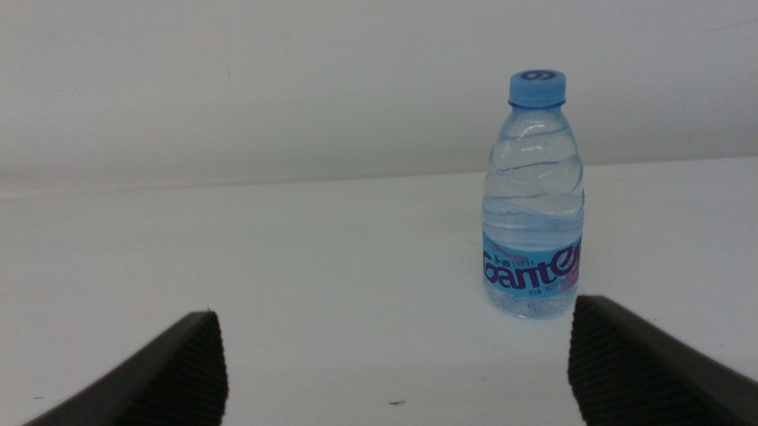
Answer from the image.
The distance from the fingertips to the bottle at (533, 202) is 9.1 in.
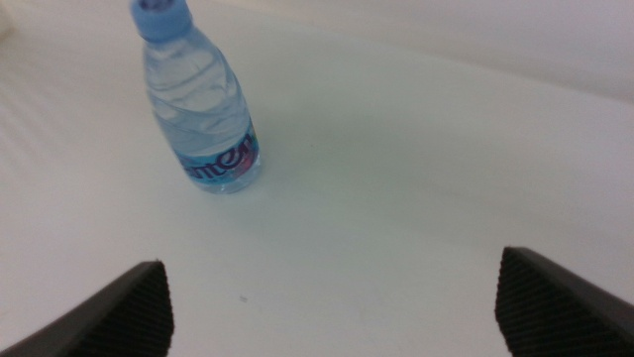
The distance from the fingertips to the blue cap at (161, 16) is 8.3 in.
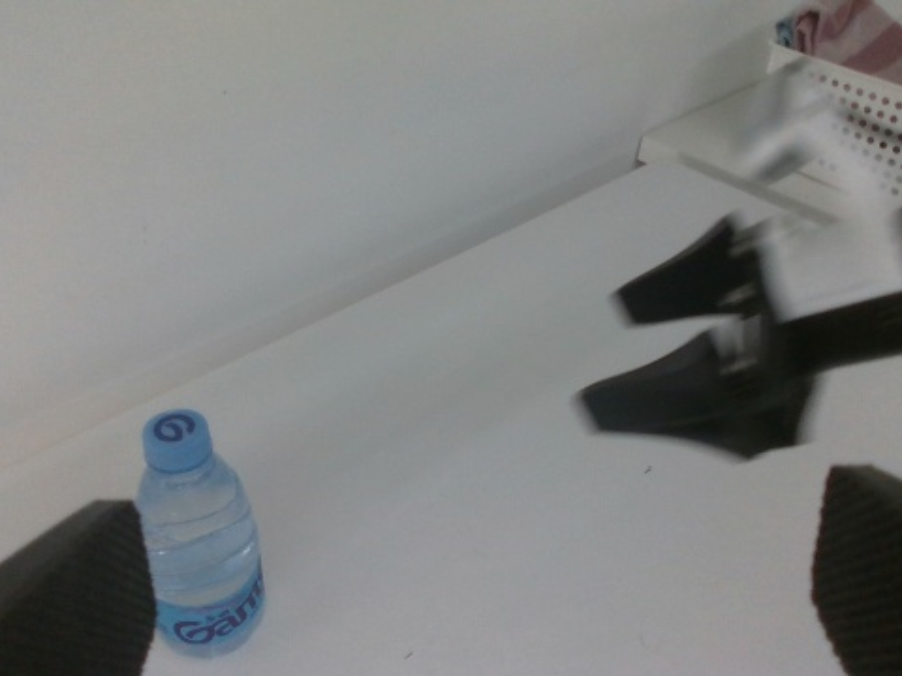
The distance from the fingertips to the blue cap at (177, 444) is 12.7 in.
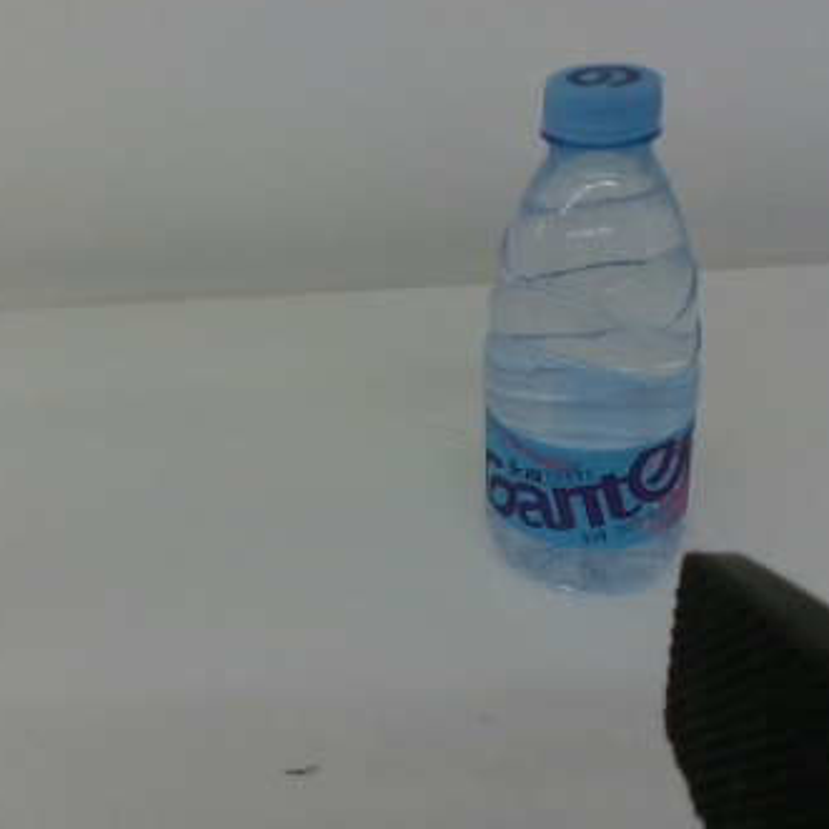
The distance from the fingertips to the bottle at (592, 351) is 9.1 in.
